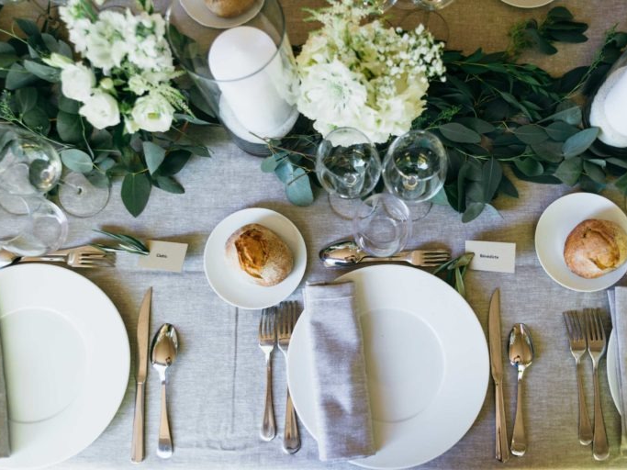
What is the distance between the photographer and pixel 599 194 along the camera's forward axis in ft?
3.24

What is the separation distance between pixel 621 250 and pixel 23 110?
4.04ft

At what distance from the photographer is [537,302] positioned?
962 millimetres

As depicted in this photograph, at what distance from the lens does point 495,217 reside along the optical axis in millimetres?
1000

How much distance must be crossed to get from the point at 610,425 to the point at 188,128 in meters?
1.06

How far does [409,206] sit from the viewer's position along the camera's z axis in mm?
1014

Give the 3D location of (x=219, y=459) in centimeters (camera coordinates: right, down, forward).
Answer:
(-18, 43, 93)

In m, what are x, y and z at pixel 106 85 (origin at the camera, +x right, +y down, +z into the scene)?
(-0.31, -0.23, 0.73)

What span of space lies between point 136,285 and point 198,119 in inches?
14.5

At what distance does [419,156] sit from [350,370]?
1.39 ft

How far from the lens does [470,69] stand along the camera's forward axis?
0.99m

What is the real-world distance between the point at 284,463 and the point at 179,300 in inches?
15.1

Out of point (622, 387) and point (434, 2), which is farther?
point (434, 2)

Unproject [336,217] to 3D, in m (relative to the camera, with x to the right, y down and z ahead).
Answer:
(0.05, -0.04, 1.02)

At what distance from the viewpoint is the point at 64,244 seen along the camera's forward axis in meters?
1.03

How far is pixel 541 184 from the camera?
3.30ft

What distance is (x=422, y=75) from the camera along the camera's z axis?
73cm

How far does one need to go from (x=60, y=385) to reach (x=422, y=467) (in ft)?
2.36

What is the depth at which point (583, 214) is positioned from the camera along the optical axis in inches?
38.0
